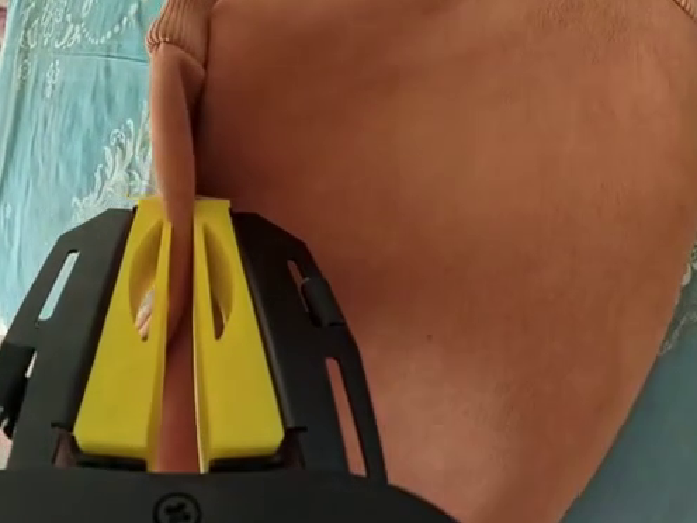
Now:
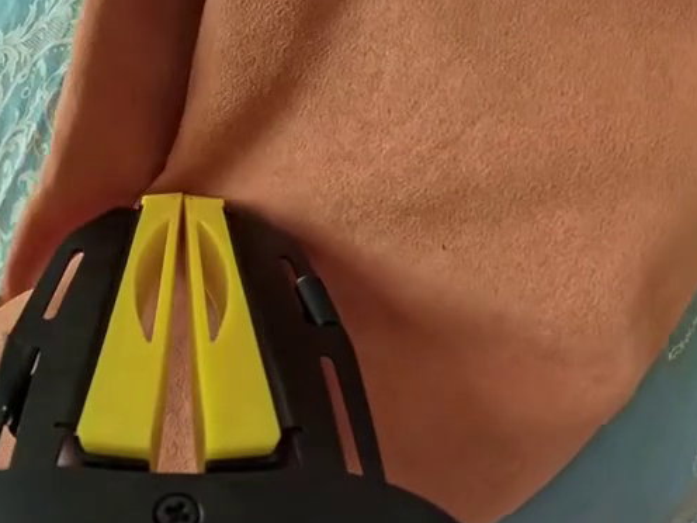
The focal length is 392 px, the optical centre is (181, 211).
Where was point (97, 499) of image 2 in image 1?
on the gripper
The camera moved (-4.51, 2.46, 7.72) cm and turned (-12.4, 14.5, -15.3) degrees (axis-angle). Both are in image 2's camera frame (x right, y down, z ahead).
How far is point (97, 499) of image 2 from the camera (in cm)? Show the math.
Match in image 1: it moves with the camera, so can't triangulate
Depth ≈ 4.6 cm
